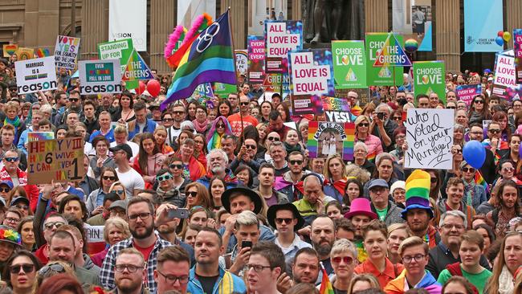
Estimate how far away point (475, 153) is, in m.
14.898
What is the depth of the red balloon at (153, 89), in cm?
2539.1
